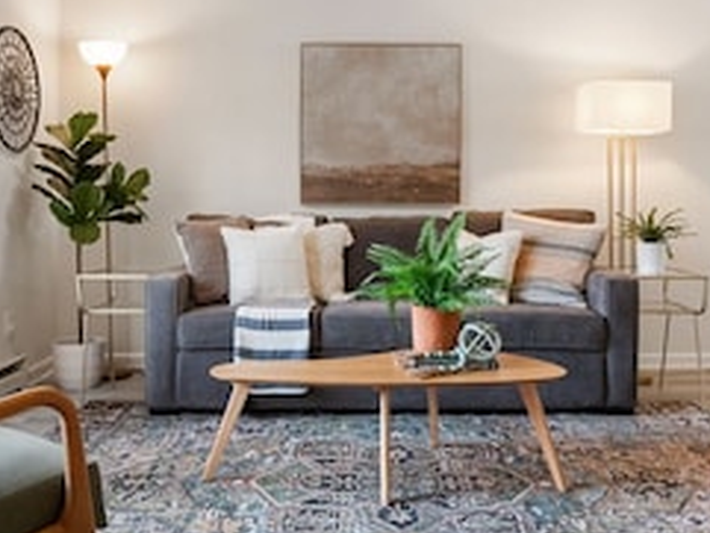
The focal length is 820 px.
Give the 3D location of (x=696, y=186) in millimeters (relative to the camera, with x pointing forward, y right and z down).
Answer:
(4696, 1991, -472)

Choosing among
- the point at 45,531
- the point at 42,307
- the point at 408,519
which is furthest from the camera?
the point at 42,307

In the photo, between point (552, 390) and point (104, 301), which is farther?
point (104, 301)

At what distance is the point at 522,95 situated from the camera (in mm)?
4698

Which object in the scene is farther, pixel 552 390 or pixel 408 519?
pixel 552 390

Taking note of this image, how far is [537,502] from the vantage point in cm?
263

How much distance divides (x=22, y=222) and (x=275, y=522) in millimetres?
2607

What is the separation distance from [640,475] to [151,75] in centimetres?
342

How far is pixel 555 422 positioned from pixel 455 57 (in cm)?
220

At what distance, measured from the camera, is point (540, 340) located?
371 cm

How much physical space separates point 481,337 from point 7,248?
2.63 m

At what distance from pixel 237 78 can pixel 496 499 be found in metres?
3.00

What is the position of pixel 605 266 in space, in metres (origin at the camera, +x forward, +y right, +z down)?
(4.66, 1.44, -0.01)

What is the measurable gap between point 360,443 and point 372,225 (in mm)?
1490

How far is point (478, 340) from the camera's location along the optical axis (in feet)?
9.09

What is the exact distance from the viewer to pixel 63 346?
167 inches

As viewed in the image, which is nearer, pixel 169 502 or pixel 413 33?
pixel 169 502

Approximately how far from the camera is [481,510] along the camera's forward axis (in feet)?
8.38

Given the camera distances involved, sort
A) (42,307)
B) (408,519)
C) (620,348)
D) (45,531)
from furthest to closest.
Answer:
(42,307), (620,348), (408,519), (45,531)

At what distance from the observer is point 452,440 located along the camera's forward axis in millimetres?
3284

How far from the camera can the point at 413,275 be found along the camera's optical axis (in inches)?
108

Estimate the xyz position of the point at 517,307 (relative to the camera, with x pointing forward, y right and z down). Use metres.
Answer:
(3.83, 0.76, 0.18)

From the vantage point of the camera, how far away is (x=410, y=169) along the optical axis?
4.71 m
